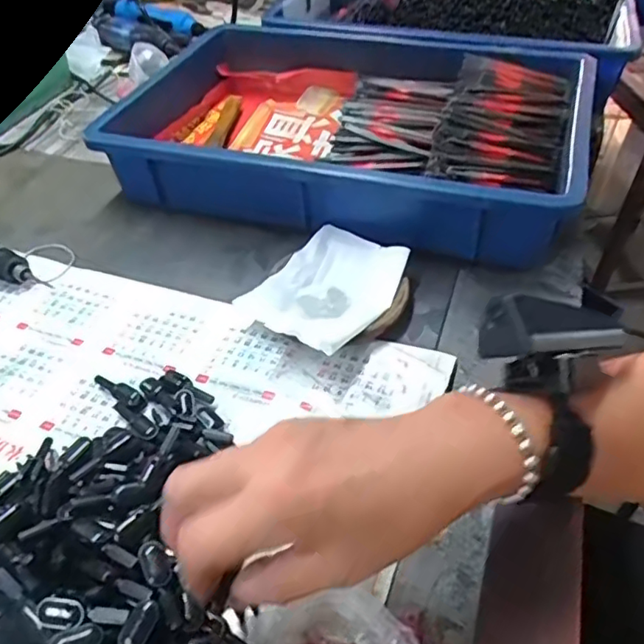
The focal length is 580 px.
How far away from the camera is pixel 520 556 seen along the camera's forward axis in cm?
37.9

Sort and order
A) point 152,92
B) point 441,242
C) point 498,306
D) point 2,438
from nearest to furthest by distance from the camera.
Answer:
point 498,306, point 2,438, point 441,242, point 152,92

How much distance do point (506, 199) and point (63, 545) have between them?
35.7cm

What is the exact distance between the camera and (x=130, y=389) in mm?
409

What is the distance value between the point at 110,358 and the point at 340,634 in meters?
0.260

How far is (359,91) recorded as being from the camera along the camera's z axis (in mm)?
657

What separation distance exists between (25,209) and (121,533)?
402 mm

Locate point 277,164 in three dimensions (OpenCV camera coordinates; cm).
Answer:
(-3.6, -12.8, 47.5)

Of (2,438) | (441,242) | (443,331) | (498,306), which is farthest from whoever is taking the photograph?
(441,242)

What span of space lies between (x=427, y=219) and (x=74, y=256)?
31.8cm

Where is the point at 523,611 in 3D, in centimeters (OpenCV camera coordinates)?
(11.7, 16.8, 34.0)

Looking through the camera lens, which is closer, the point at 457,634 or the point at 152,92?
the point at 457,634

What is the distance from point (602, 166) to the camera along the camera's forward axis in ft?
5.016

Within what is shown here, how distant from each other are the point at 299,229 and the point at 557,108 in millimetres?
279

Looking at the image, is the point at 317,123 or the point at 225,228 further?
the point at 317,123

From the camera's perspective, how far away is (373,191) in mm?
475

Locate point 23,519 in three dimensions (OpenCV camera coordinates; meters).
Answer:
(-0.162, 0.107, 0.318)

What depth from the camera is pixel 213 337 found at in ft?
1.483

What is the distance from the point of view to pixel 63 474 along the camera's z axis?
34.0cm

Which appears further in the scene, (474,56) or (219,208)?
(474,56)

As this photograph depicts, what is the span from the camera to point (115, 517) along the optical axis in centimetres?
31.9

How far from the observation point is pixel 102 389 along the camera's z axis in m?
0.420

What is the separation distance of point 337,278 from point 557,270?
178mm
